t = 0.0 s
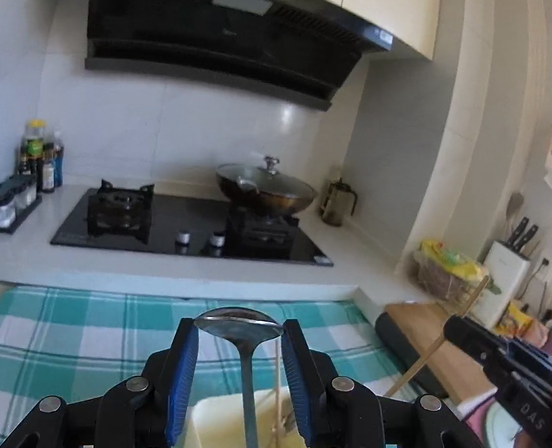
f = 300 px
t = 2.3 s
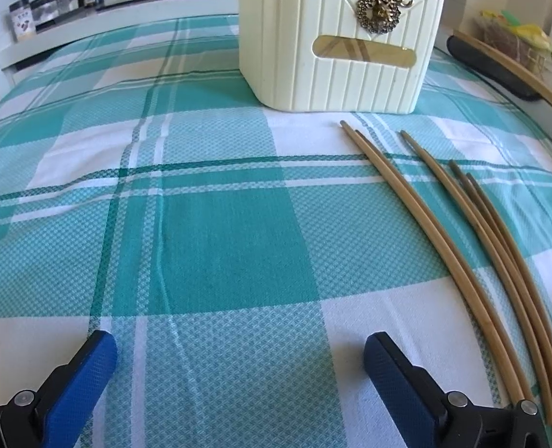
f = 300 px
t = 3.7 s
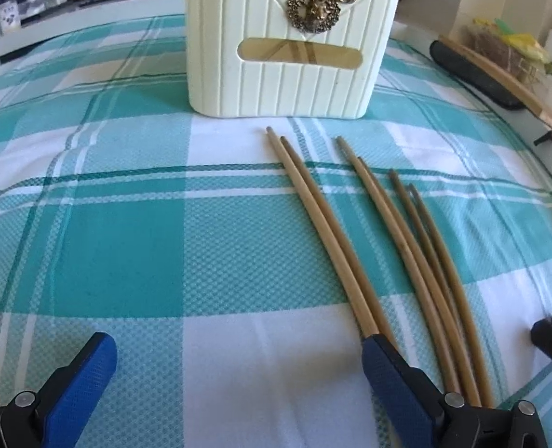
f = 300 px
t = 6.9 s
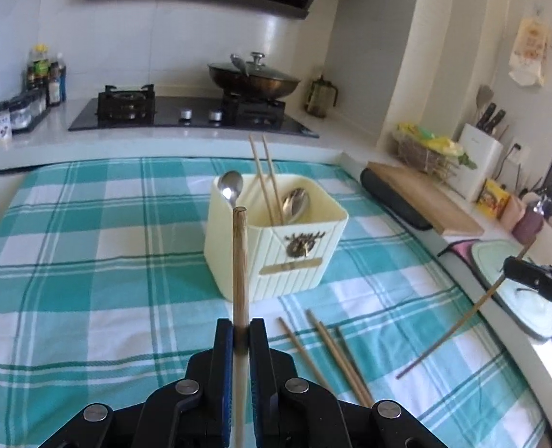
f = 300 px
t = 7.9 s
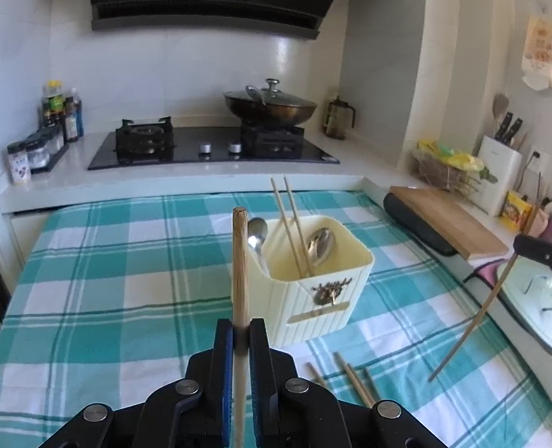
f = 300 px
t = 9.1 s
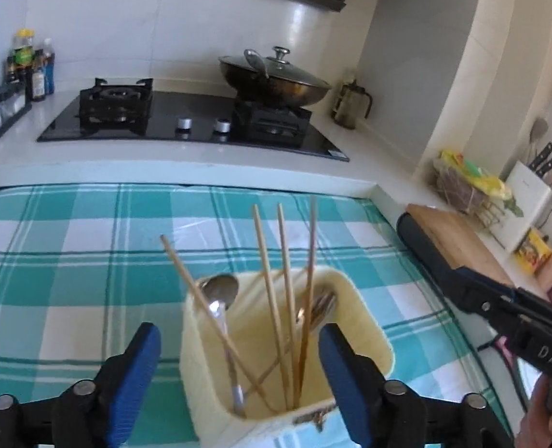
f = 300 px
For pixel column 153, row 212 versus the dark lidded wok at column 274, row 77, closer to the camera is pixel column 153, row 212.
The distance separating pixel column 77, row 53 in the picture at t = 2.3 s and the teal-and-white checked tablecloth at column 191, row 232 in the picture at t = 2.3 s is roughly 50.9 centimetres.
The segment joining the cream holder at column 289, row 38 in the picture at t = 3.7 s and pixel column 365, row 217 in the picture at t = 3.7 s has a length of 13.1 centimetres.
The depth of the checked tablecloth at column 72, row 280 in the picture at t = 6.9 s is 32.6 centimetres.
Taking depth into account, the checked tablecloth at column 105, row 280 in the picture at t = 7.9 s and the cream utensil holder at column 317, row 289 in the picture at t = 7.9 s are 33.7 centimetres apart.
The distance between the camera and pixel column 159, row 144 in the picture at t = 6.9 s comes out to 65.6 centimetres.
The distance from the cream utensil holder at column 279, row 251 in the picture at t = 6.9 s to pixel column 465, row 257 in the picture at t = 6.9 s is 42.1 centimetres.
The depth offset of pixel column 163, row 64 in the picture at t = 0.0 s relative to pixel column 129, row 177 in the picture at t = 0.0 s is -19.3 centimetres.
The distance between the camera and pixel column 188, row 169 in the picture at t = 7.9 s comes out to 71.8 centimetres.
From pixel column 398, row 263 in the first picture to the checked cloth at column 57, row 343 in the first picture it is 95.2 centimetres.
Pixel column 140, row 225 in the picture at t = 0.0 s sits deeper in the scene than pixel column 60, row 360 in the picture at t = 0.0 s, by 38.4 centimetres.
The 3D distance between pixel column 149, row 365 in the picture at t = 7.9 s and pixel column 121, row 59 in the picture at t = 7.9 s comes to 110.3 centimetres.
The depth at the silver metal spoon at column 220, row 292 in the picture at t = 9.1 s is 23.8 centimetres.
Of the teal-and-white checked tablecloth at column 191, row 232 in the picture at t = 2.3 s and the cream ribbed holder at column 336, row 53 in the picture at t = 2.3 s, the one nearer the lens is the teal-and-white checked tablecloth.
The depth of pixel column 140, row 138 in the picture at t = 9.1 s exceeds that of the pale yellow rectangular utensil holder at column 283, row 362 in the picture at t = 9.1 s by 29.2 centimetres.
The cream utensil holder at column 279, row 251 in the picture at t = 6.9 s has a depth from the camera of 34.6 centimetres.
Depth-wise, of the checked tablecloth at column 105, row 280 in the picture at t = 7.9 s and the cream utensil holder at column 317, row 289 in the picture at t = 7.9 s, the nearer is the cream utensil holder.
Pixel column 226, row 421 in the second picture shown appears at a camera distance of 8.6 centimetres.
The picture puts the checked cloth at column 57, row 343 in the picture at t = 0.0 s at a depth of 37.5 centimetres.
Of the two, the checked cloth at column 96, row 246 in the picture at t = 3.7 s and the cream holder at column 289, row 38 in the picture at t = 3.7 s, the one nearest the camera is the checked cloth.
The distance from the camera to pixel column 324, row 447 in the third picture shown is 8.8 centimetres.
